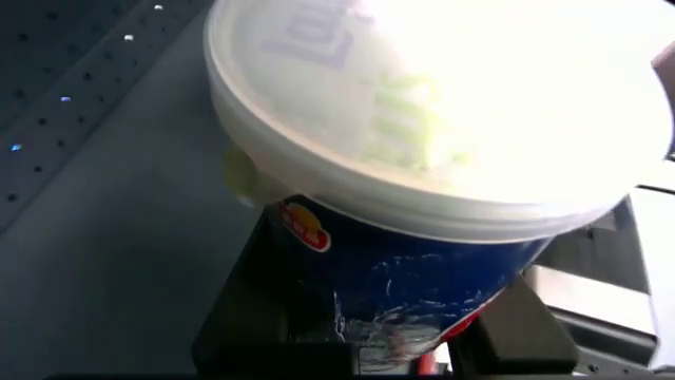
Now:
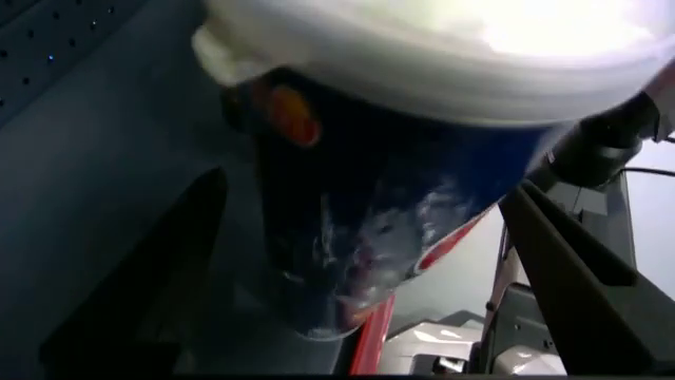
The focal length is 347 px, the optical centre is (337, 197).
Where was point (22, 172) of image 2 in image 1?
[69, 239]
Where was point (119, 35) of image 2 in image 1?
[145, 84]
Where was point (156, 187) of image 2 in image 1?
[204, 246]
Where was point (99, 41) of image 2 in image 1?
[127, 93]
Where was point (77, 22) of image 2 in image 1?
[108, 78]
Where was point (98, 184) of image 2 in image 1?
[146, 247]
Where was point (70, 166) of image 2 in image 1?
[115, 229]
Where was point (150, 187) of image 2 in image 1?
[198, 247]
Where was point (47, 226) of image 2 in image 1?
[102, 296]
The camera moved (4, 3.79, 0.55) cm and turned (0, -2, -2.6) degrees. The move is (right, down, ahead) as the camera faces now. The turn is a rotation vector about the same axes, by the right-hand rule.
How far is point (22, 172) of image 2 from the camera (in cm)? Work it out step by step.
Same point in image 1: (69, 239)
Lens distortion: small
With the camera's turn undone = (69, 239) rotated by (0, 2, 2.6) degrees = (86, 226)
Disparity in x = 86 - 22 = 64 px
Pixels from centre = 86 - 337 = -251 px
Depth = (focal length * move right - pixels from centre * move ahead) / disparity = (347 * 4 - (-251) * 0.55) / 64 = (1388 - (-138.05)) / 64 = 1526.05 / 64 = 23.8 cm
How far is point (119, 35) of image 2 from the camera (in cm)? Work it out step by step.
Same point in image 1: (145, 84)
Lens distortion: small
With the camera's turn undone = (145, 84) rotated by (0, 2, 2.6) degrees = (166, 78)
Disparity in x = 166 - 119 = 47 px
Pixels from centre = 166 - 337 = -171 px
Depth = (focal length * move right - pixels from centre * move ahead) / disparity = (347 * 4 - (-171) * 0.55) / 47 = (1388 - (-94.05)) / 47 = 1482.05 / 47 = 31.5 cm
